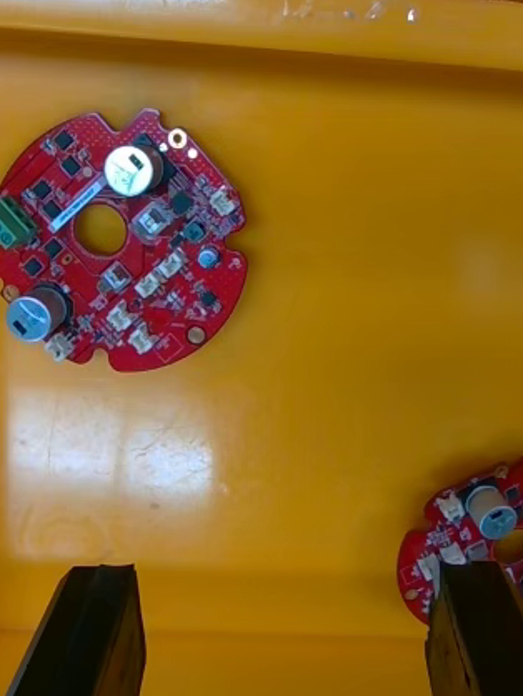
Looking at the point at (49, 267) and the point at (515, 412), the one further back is the point at (515, 412).
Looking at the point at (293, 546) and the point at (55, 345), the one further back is the point at (293, 546).
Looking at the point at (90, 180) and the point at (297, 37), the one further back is the point at (90, 180).
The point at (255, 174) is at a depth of 8.9 inches.
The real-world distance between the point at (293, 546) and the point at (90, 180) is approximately 7.2 inches.
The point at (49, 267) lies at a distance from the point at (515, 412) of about 7.6 inches.
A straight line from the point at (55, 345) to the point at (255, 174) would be 3.7 inches long.
